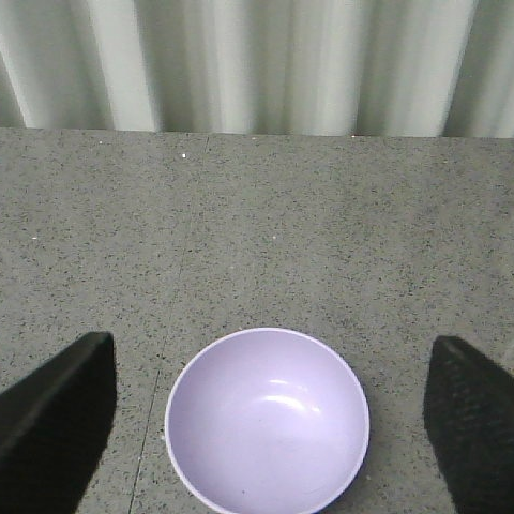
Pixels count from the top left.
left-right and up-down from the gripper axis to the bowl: 0 cm to the left and 19 cm down
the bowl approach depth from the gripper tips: 23 cm
